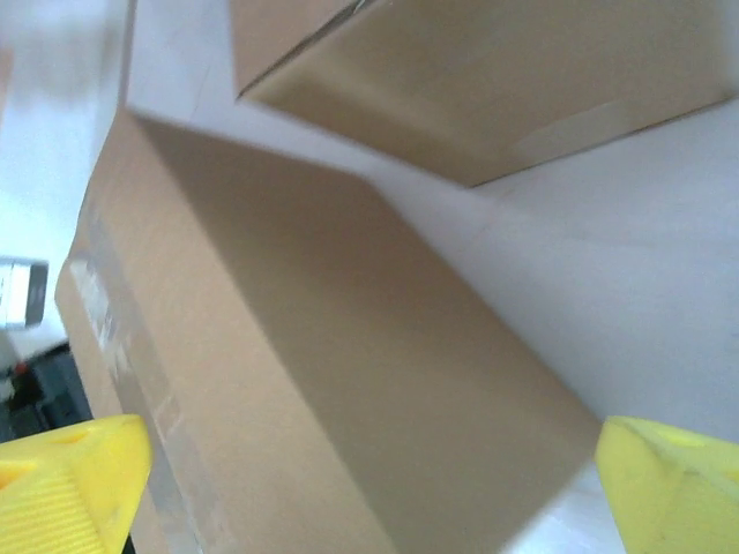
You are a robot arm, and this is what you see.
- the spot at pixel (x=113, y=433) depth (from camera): 0.084 metres
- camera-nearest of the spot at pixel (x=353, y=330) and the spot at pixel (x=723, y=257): the spot at pixel (x=353, y=330)
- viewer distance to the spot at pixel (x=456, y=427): 0.155 metres
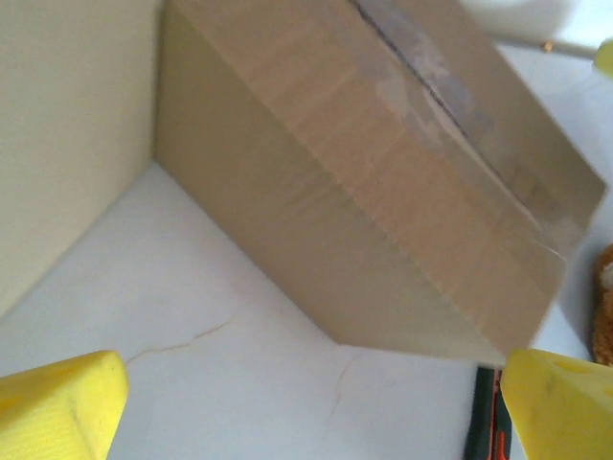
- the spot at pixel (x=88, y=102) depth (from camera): 0.140 metres
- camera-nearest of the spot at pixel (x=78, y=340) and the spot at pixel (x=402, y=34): the spot at pixel (x=402, y=34)
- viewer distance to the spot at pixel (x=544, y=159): 0.193 metres
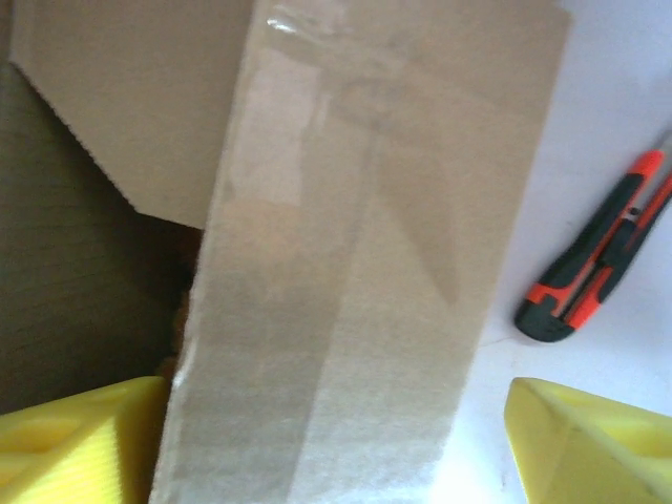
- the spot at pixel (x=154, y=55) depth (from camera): 0.097 metres
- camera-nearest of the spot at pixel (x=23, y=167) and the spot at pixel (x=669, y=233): the spot at pixel (x=23, y=167)
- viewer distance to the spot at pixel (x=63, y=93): 0.102 metres
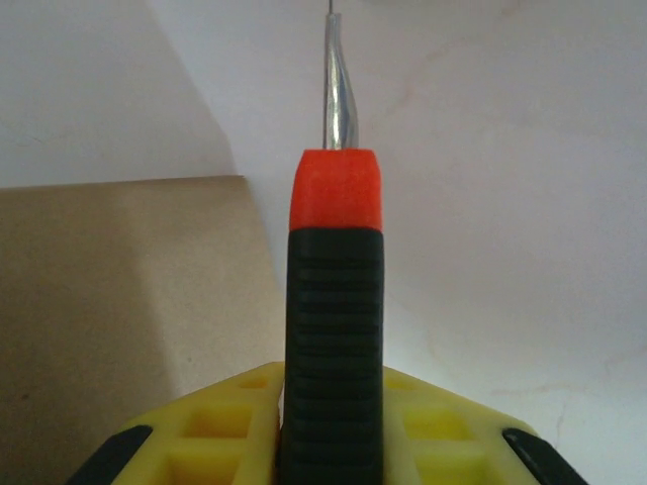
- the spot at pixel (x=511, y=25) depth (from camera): 0.167 metres
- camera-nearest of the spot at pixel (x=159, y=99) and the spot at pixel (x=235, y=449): the spot at pixel (x=235, y=449)
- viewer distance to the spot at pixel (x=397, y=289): 0.193 metres
